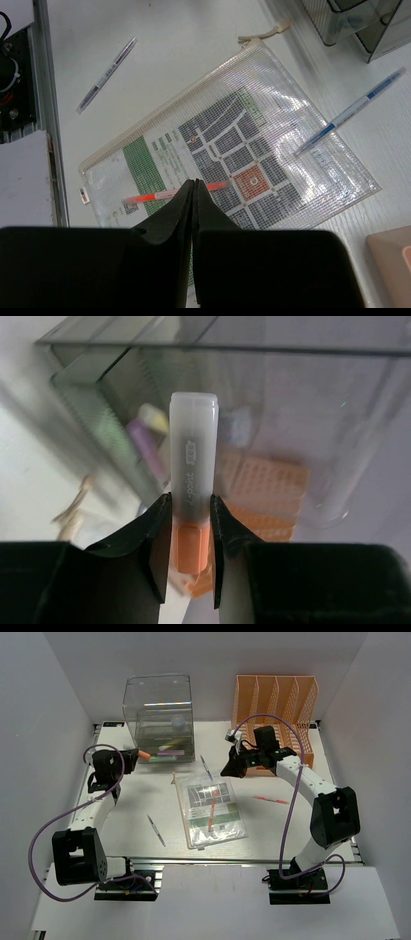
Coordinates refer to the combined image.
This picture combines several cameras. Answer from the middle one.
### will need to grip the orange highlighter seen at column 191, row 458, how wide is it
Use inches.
That'd be about 0.9 inches.

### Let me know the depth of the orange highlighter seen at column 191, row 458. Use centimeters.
Approximately 12.8 centimeters.

